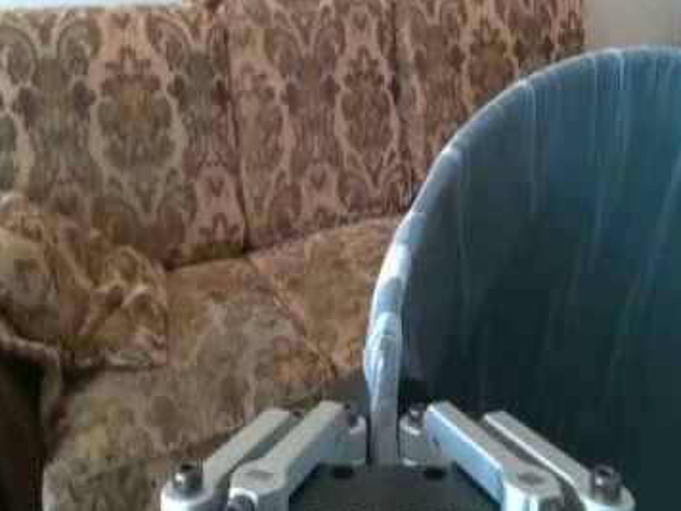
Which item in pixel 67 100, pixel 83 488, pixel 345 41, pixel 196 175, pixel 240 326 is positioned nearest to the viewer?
pixel 83 488

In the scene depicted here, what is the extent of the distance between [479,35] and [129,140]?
1.111 metres

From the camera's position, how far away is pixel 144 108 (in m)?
1.574

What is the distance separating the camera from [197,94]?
1.641 meters

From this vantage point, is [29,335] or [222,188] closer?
[29,335]

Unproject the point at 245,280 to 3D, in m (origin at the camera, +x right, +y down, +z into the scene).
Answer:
(-0.241, 0.043, 1.592)

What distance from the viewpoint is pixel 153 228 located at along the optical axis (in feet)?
5.246

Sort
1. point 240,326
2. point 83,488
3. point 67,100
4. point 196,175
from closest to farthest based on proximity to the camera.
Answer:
point 83,488 → point 240,326 → point 67,100 → point 196,175

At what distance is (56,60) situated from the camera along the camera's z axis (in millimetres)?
1478

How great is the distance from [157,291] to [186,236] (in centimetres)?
27.9

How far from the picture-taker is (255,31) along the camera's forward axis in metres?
1.715

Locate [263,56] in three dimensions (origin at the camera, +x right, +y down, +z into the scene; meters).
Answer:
(-0.219, -0.423, 1.722)

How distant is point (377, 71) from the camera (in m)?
1.870

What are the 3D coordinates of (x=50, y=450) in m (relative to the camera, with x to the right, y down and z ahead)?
(-0.498, 0.249, 1.088)

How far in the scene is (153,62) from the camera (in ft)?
5.180

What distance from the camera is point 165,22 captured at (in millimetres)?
1599

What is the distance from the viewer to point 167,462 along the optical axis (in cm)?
109.6

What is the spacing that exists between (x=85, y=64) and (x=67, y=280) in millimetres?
505

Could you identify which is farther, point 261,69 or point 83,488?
point 261,69

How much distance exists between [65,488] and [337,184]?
997 millimetres

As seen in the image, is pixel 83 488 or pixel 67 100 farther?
pixel 67 100

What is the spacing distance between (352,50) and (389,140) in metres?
0.234

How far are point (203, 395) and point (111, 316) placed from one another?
9.21 inches
